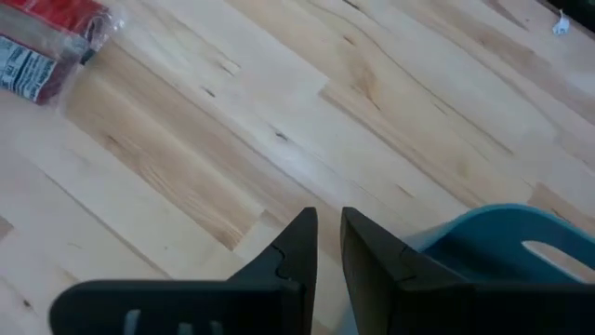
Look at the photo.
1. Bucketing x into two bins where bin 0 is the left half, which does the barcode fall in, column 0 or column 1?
column 0
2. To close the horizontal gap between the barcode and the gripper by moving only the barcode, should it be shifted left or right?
right
